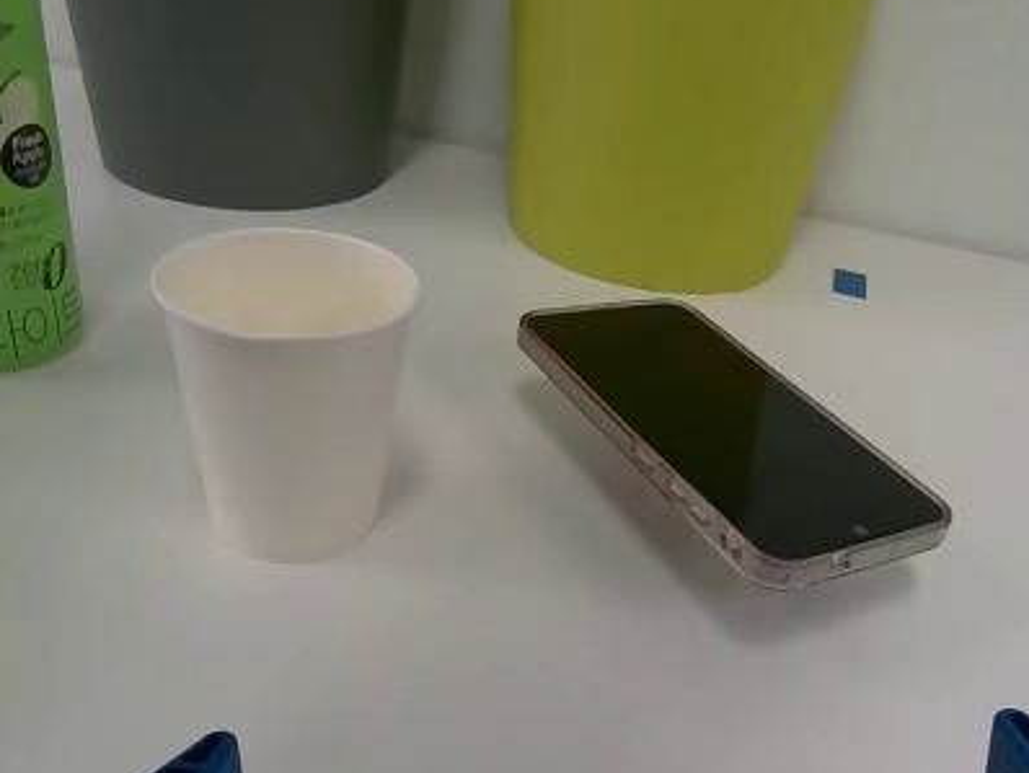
A lid slides in horizontally and hides the black phone only after hiding the green bottle located at x=40, y=303. From which side of the image does it enter: right or left? left
Scrolling through this picture from its upper end, which of the black phone or the green bottle located at x=40, y=303 do you come across first? the green bottle
In the camera image, which way does the gripper travel when it goes straight from the white paper cup over to the green bottle located at x=40, y=303: left or right? left
Would the black phone get closer to the centre if the camera's view shifted right? yes
